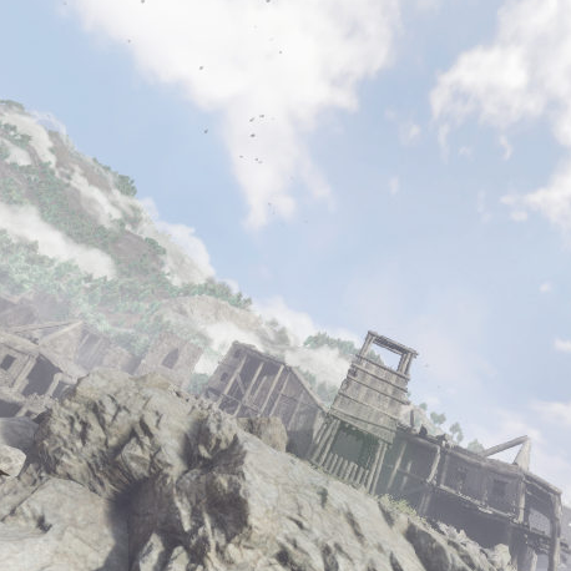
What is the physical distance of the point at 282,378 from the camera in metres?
44.0

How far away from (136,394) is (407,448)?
20102mm

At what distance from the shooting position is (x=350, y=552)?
12044 millimetres

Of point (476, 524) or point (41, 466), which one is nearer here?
point (41, 466)

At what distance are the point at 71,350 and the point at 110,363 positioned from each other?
21.6 metres

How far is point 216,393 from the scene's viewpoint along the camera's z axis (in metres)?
45.6

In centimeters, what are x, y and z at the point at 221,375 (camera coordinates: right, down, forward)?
(-659, 1001, 4399)

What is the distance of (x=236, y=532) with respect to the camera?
37.1 ft

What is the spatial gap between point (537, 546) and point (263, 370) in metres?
28.8

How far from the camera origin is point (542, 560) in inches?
1795

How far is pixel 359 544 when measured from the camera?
12.5 m

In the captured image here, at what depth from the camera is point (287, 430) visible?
40470 mm

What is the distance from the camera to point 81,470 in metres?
14.5

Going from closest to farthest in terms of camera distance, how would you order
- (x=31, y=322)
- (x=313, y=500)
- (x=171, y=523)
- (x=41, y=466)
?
1. (x=171, y=523)
2. (x=313, y=500)
3. (x=41, y=466)
4. (x=31, y=322)

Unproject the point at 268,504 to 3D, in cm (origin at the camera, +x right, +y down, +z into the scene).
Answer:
(-42, 662, 1204)

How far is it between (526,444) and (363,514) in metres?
20.0

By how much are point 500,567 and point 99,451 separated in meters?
16.4

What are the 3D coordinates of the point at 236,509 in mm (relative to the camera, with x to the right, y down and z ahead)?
(-1335, 6532, 11719)

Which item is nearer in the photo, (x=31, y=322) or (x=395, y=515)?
(x=395, y=515)

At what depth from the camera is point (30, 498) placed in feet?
43.6

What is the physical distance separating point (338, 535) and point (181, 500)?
16.4 feet

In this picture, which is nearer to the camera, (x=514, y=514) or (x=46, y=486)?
(x=46, y=486)

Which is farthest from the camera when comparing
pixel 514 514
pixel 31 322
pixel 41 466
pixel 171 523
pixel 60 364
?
pixel 31 322
